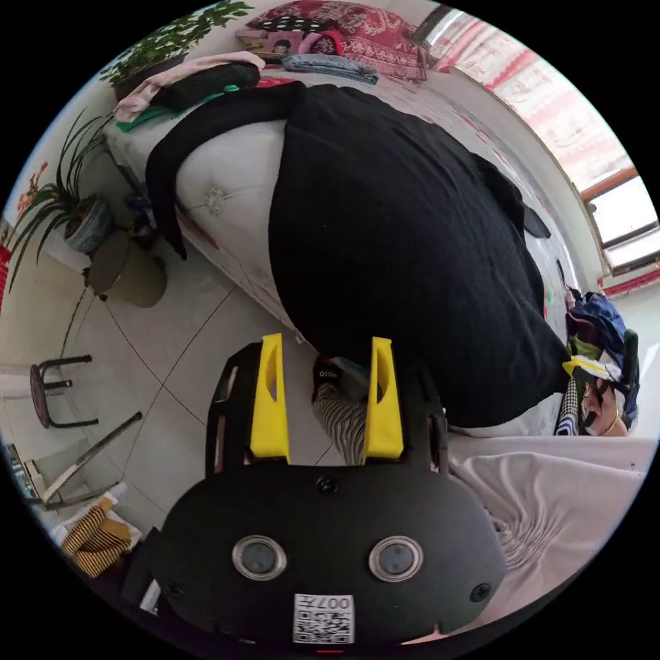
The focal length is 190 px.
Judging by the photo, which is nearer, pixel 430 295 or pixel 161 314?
pixel 430 295

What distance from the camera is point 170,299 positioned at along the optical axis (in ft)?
2.474

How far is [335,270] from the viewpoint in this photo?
15.5 cm

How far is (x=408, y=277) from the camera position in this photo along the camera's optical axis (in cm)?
15.4

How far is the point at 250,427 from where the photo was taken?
0.065 meters

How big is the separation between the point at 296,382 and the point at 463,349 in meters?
0.789

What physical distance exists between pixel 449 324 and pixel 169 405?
43.54 inches

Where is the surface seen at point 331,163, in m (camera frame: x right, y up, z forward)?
(-0.002, 0.160, 0.138)

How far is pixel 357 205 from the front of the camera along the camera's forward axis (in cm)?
14.4

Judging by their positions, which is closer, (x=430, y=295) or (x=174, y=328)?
(x=430, y=295)

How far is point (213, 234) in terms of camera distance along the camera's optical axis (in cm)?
20.8

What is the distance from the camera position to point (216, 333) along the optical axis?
807 mm

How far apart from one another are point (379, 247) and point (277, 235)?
3.45 inches

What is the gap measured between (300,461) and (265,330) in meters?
0.662

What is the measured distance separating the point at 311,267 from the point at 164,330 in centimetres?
99.1

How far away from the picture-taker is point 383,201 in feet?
0.499

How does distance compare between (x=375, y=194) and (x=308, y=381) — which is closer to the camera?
(x=375, y=194)

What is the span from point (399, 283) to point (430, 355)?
2.82 inches

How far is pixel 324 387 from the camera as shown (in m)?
0.756

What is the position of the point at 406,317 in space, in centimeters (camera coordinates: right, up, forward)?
(6.3, 1.5, 15.7)

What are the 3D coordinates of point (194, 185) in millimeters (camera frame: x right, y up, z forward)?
(-156, 168, 141)
